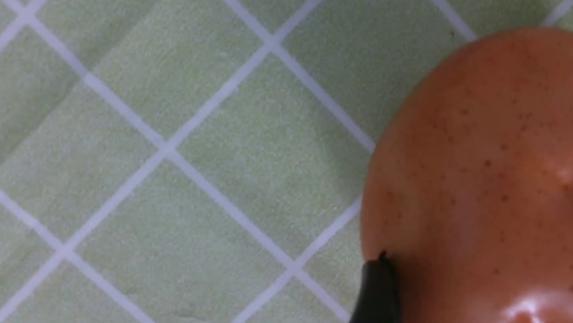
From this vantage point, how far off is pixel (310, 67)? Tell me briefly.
In this image, the depth of pixel (310, 67) is roughly 15.3 cm.
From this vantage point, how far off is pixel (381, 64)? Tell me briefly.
In this image, the depth of pixel (381, 64) is roughly 15.4 cm.
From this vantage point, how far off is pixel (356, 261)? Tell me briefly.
In this image, the depth of pixel (356, 261) is roughly 16.2 cm.
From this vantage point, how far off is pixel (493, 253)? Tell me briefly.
In this image, the depth of pixel (493, 253) is roughly 9.5 cm.
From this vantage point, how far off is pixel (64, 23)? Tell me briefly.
In this image, the depth of pixel (64, 23) is roughly 15.0 cm.
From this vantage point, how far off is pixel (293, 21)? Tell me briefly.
In this image, the depth of pixel (293, 21) is roughly 15.1 cm.
